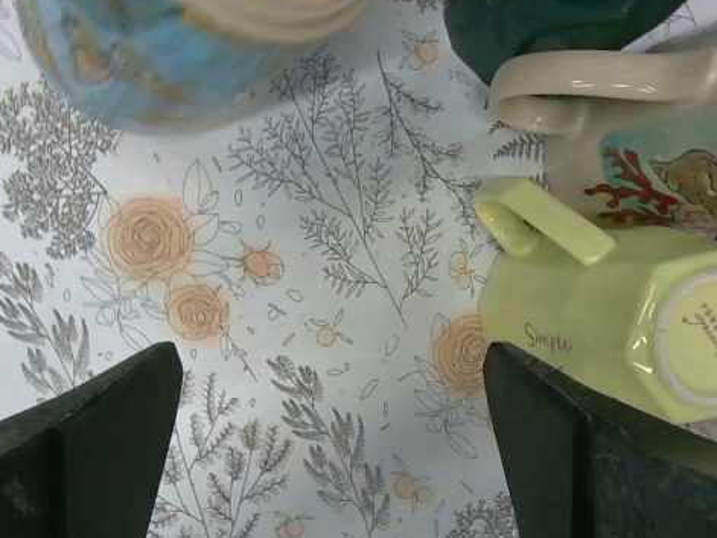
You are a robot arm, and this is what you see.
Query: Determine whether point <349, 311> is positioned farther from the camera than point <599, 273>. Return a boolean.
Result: True
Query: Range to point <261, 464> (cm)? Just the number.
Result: 29.4
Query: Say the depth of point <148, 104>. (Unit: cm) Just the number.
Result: 18.8
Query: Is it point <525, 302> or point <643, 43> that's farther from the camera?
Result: point <643, 43>
